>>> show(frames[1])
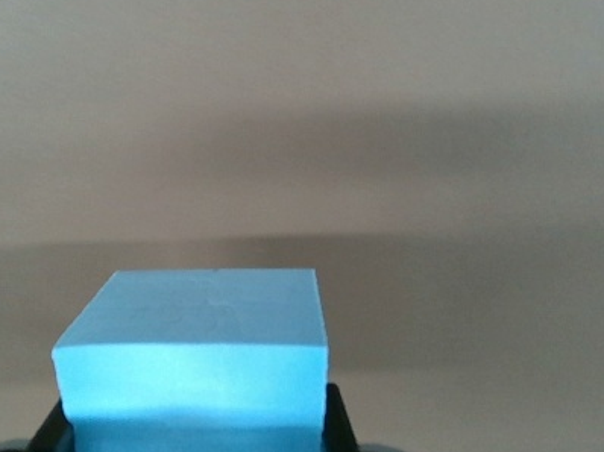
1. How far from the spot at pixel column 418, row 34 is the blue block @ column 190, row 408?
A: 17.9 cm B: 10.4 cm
A
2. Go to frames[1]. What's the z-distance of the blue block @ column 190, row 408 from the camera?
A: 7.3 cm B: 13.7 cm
B
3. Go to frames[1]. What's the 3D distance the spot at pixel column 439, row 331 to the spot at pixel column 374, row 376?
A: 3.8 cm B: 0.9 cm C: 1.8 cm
A
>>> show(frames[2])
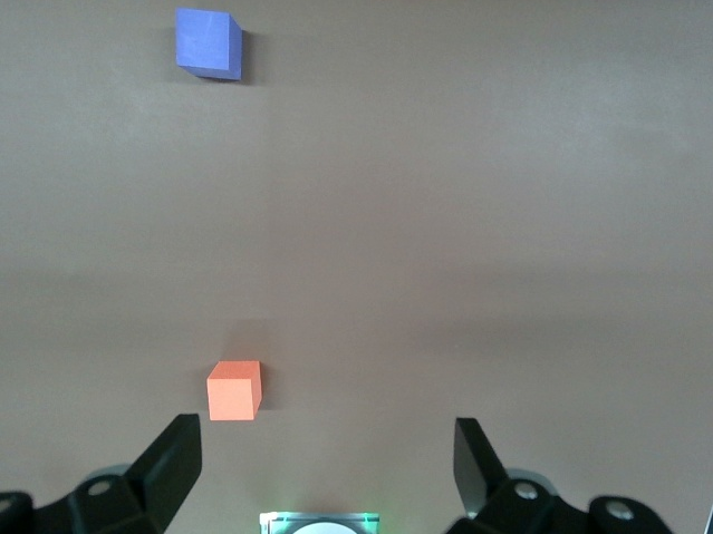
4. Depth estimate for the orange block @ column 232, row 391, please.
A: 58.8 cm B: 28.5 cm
A
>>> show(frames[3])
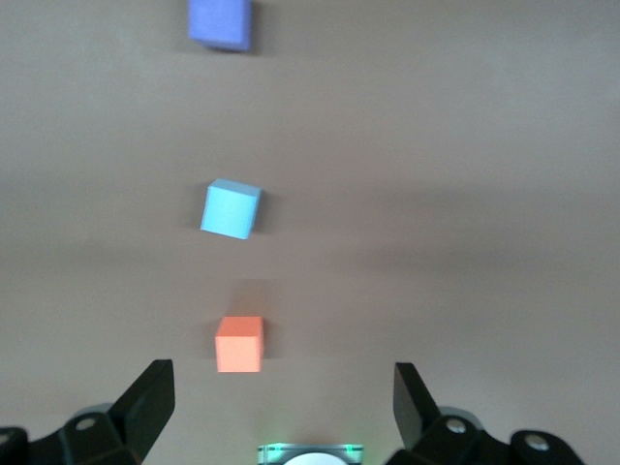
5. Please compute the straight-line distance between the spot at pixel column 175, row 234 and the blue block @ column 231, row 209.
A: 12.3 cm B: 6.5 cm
A
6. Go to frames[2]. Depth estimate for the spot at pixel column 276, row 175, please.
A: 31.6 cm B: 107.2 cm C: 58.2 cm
C
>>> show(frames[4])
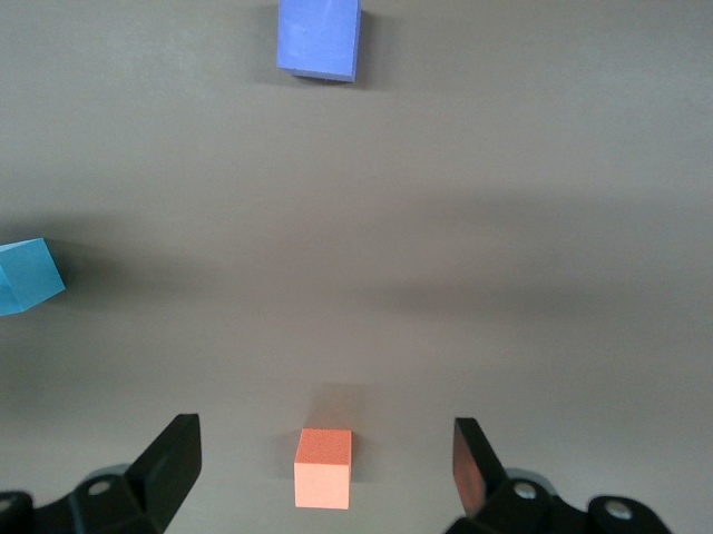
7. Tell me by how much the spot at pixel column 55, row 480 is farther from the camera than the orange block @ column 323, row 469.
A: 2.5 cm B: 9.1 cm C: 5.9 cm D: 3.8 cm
B
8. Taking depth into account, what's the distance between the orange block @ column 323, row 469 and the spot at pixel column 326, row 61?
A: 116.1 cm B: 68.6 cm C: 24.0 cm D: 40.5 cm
D
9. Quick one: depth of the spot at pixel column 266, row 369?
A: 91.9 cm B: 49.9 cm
B
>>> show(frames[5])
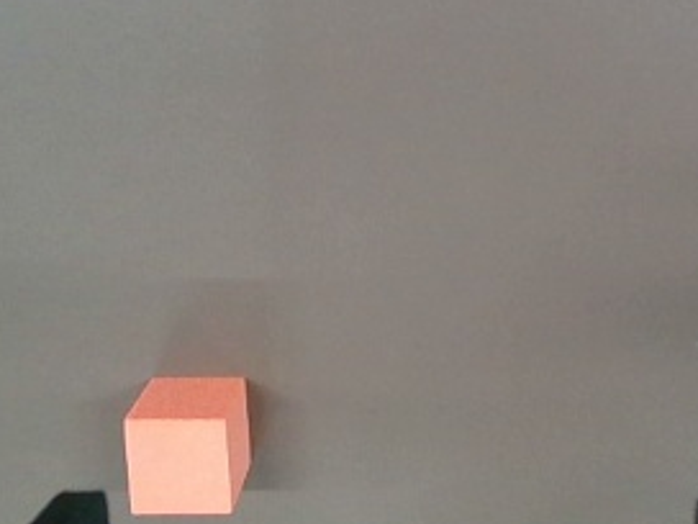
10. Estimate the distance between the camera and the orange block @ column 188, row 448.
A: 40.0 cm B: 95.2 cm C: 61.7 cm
C
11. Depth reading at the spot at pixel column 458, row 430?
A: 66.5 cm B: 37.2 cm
A
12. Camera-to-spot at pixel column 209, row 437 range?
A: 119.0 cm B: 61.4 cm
B
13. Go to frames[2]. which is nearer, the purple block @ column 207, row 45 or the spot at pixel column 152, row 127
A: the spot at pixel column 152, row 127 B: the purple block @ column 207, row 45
B
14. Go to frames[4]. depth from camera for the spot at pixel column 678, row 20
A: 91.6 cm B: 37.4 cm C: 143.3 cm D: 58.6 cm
B
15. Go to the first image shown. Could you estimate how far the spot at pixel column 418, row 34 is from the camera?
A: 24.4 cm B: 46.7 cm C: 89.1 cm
A
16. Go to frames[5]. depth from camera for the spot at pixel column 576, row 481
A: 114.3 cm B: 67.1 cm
B
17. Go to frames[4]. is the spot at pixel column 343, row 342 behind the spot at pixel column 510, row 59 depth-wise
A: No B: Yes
B
